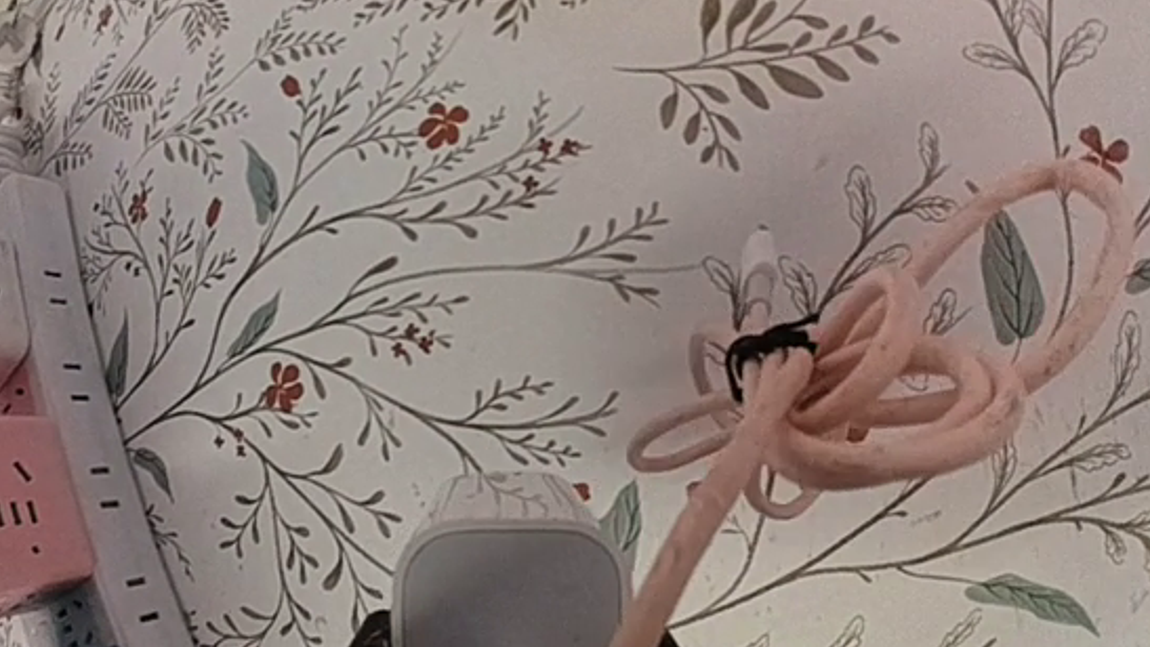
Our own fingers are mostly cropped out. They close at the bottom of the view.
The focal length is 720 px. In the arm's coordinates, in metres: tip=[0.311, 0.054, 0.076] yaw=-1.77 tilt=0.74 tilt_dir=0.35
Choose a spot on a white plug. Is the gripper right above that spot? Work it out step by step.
White plug: at (507, 610)
Going straight down, the gripper lands at: (513, 639)
Offset right in the image ≈ 0.009 m
Offset up in the image ≈ 0.011 m
Image right, in the arm's axes = (cos(yaw), sin(yaw)) = (cos(-1.77), sin(-1.77)) = (-0.198, -0.980)
Image up, in the arm's axes = (-sin(yaw), cos(yaw)) = (0.980, -0.198)
Move = offset right * image right + offset up * image up = 0.009 * (-0.198, -0.980) + 0.011 * (0.980, -0.198) = (0.009, -0.011) m
New position = tip + move = (0.311, 0.054) + (0.009, -0.011) = (0.320, 0.043) m
Distance to move = sqrt(0.009^2 + (-0.011)^2) = 0.014 m
Lined up (within 0.02 m)? 0.014 < 0.02, so yes
